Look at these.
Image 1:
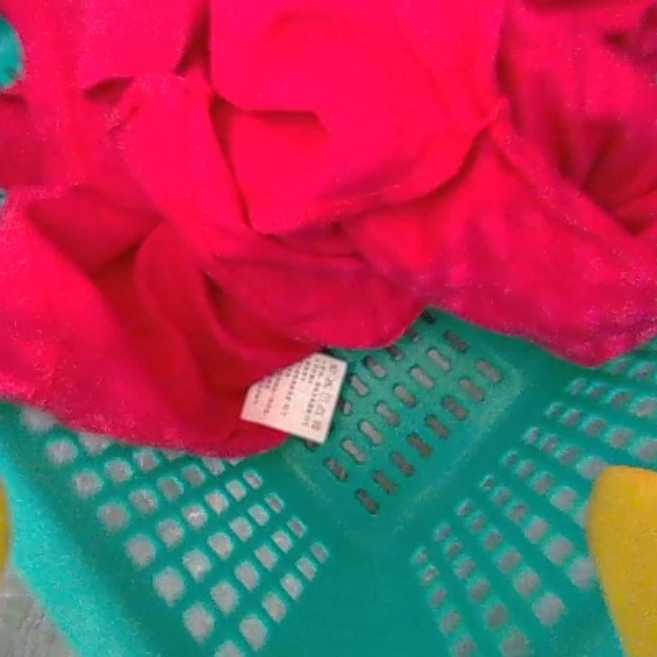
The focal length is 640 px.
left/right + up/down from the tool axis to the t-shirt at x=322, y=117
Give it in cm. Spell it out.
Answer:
One centimetre to the right / three centimetres up
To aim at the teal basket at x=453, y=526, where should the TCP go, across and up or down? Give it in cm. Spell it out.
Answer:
Five centimetres to the right / nine centimetres down
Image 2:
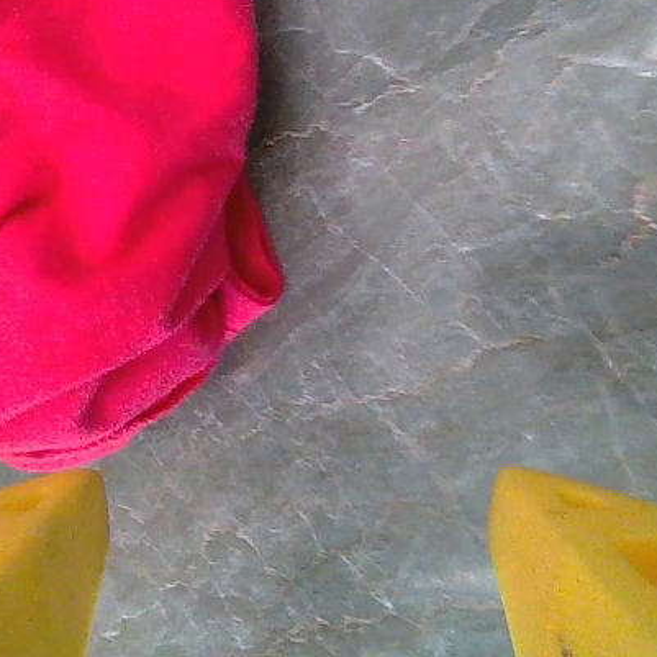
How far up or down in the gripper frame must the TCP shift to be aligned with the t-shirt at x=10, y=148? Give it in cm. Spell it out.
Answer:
Three centimetres up
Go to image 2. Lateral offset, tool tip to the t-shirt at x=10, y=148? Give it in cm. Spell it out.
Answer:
Six centimetres to the left
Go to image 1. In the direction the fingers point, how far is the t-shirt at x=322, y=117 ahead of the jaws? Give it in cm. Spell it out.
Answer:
Ten centimetres
